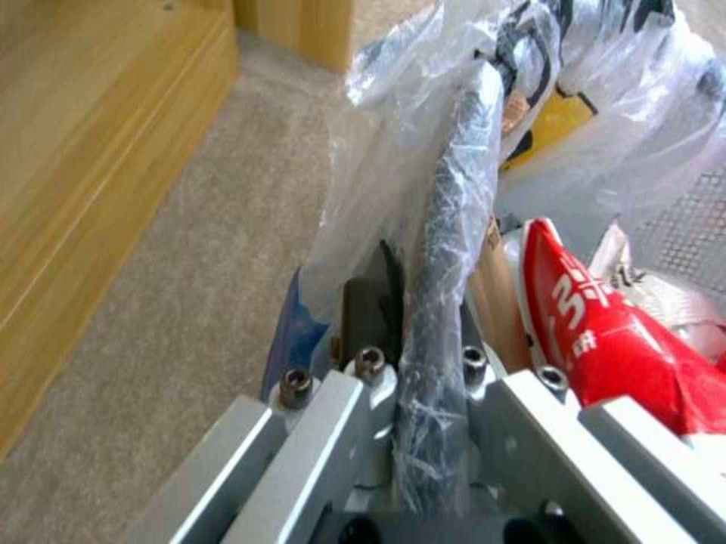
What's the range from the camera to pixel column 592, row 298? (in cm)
10.9 centimetres
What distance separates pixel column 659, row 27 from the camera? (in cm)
13.0 centimetres
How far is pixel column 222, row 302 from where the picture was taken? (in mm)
437 millimetres
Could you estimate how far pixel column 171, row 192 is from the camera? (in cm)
48.2 centimetres
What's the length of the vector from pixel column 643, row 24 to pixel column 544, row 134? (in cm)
4.0 centimetres
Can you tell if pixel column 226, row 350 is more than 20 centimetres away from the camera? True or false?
true
